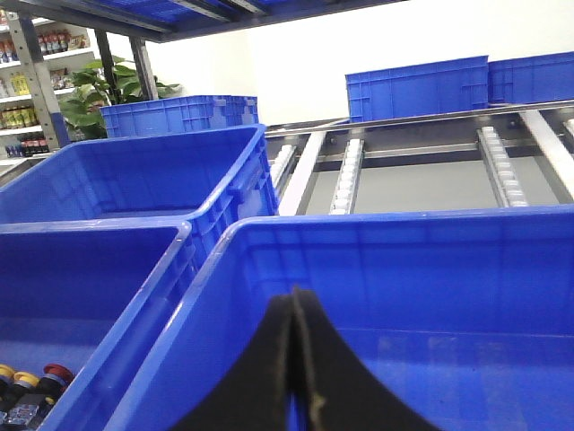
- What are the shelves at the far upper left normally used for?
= Storing or displaying items
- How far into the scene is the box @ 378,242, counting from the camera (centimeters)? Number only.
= 46.8
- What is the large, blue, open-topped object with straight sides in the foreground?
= A plastic bin
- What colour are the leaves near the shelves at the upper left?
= Green
